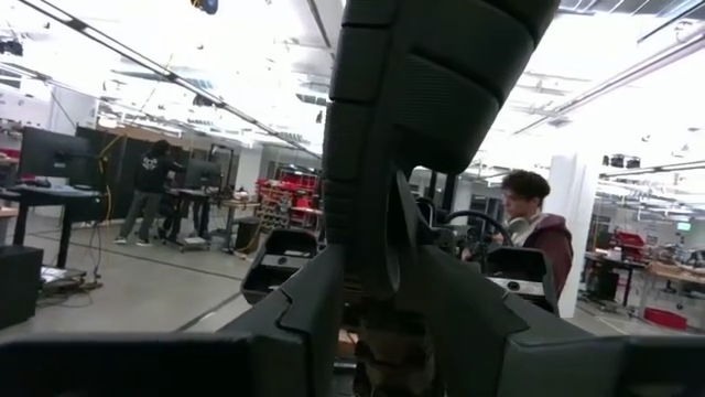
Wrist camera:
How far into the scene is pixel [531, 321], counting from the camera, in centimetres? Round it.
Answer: Roughly 6 cm.
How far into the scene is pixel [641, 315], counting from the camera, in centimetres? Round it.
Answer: Roughly 499 cm.
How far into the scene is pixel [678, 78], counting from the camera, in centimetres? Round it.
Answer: Roughly 289 cm.
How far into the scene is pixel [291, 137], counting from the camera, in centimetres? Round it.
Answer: Roughly 550 cm.
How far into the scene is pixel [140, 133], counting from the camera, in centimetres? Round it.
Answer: Roughly 473 cm.
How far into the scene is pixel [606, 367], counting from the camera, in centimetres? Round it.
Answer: Roughly 4 cm.
